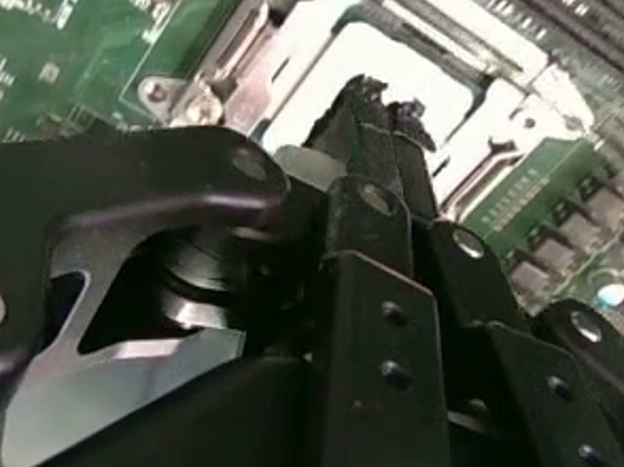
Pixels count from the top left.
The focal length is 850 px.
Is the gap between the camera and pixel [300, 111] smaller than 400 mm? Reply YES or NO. YES
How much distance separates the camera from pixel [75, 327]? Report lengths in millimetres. 95 mm
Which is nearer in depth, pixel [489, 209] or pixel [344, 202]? pixel [344, 202]
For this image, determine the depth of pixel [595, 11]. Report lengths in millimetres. 198 mm
